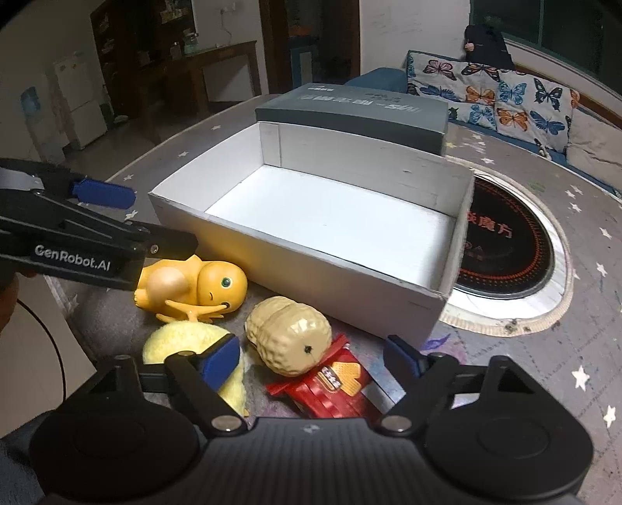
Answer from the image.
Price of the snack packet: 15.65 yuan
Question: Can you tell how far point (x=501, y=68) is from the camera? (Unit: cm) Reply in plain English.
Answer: The camera sees point (x=501, y=68) at a depth of 116.3cm.

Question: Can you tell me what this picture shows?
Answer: A robot gripper is reaching over a table with an open empty box, a few small toys and a red snack packet, with a sofa and other furniture in the room behind.

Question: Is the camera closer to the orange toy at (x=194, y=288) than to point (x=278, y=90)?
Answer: yes

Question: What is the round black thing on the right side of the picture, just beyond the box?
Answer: It is a round black glossy panel with red markings, set into the table inside a white ring.

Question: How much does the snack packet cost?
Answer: The snack packet costs 15.65 yuan.

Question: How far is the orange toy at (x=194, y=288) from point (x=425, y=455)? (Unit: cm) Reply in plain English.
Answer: The actual distance between the orange toy at (x=194, y=288) and point (x=425, y=455) is close to 19.3cm.

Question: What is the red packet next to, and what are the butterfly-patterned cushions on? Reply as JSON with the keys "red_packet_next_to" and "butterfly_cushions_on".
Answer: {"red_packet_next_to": "peanut-shaped object", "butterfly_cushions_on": "blue sofa"}

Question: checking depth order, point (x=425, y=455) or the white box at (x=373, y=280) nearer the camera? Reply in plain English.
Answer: Looking at point (x=425, y=455) and the white box at (x=373, y=280), what sits nearer the lens is point (x=425, y=455).

